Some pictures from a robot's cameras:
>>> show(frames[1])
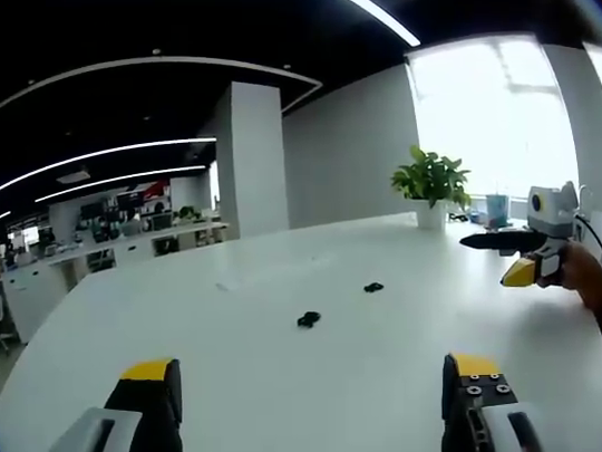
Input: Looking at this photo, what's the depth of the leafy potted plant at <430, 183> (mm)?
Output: 861 millimetres
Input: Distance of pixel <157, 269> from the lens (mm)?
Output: 622 millimetres
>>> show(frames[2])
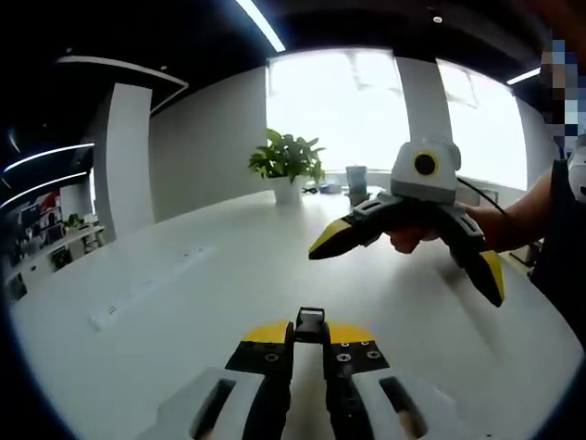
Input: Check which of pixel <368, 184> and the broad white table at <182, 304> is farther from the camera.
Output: pixel <368, 184>
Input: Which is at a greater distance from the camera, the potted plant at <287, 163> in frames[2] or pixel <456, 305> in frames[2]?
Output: the potted plant at <287, 163> in frames[2]
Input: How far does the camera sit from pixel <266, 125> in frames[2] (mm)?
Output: 2259 millimetres
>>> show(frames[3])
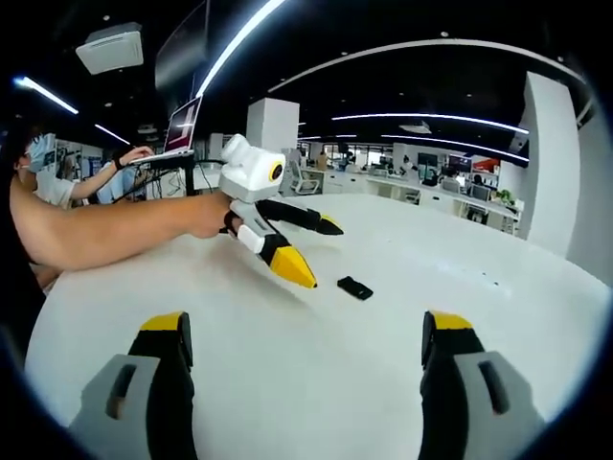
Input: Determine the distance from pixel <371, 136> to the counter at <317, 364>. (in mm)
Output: 5927 millimetres
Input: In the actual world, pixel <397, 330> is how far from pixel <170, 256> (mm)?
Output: 322 millimetres
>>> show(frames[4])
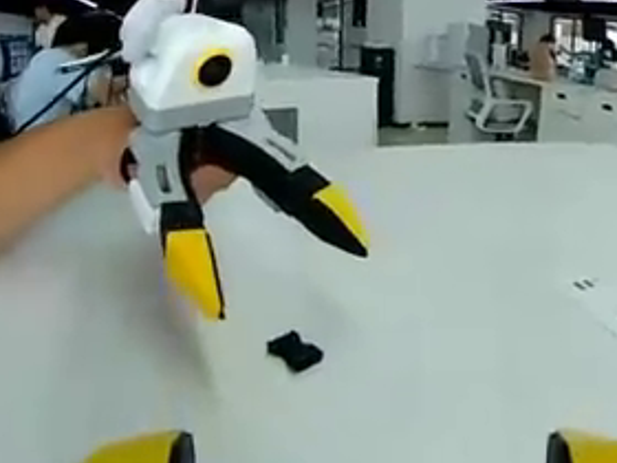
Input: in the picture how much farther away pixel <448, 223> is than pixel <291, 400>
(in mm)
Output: 209 millimetres
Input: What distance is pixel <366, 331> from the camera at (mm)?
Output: 275 millimetres
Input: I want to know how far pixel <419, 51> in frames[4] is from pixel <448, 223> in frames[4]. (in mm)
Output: 4458 millimetres
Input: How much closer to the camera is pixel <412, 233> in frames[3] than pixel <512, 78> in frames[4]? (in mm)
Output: 2575 millimetres
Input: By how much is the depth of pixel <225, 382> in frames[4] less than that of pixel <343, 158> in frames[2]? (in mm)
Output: 2005 millimetres
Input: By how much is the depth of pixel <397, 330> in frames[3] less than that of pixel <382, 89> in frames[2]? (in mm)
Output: 1698 millimetres
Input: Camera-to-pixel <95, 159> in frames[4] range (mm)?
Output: 332 millimetres
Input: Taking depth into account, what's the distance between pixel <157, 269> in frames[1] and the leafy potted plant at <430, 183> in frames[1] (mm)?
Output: 1044 millimetres
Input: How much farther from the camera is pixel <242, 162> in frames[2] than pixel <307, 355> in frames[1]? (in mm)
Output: 2203 millimetres
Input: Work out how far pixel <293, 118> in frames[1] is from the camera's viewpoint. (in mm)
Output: 3481 millimetres
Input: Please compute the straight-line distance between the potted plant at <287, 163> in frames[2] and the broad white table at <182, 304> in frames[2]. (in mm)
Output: 744 millimetres
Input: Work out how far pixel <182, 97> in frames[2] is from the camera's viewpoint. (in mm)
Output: 2365 millimetres
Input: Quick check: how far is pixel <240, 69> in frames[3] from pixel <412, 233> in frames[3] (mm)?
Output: 4001 millimetres
